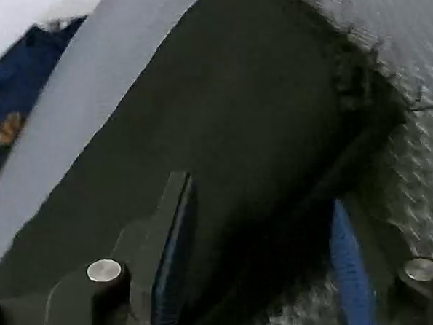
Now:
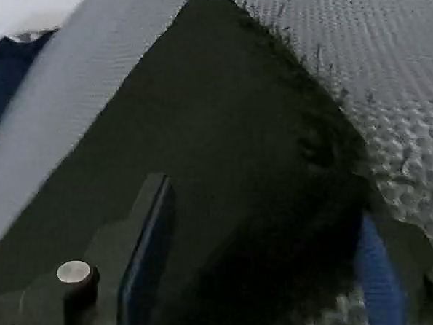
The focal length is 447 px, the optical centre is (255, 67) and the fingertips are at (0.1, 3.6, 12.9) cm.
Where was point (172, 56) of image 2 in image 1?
[201, 24]
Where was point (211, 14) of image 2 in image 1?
out of view
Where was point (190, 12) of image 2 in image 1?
out of view
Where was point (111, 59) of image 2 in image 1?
[140, 39]
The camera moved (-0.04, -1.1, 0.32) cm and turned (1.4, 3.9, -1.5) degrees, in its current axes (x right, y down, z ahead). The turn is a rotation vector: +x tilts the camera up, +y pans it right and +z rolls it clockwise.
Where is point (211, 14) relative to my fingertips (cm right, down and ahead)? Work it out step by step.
In image 1: out of view, so can't triangulate
Depth by eye ≈ 23.1 cm
Right of the camera = (x − centre x) × depth ÷ focal length = (211 − 255) × 23.1 ÷ 447 = -2.3 cm
Down from the camera = (y − centre y) × depth ÷ focal length = (14 − 67) × 23.1 ÷ 447 = -2.7 cm
Offset = (right, down, depth) − fingertips = (-2.3, -2.7, 23.1) − (0.1, 3.6, 12.9) = (-2.4, -6.3, 10.2) cm
Between the fingers? no
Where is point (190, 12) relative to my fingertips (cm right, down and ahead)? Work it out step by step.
In image 1: out of view, so can't triangulate
Depth by eye ≈ 24.3 cm
Right of the camera = (x − centre x) × depth ÷ focal length = (190 − 255) × 24.3 ÷ 447 = -3.5 cm
Down from the camera = (y − centre y) × depth ÷ focal length = (12 − 67) × 24.3 ÷ 447 = -3.0 cm
Offset = (right, down, depth) − fingertips = (-3.5, -3.0, 24.3) − (0.1, 3.6, 12.9) = (-3.6, -6.6, 11.4) cm
Between the fingers? no
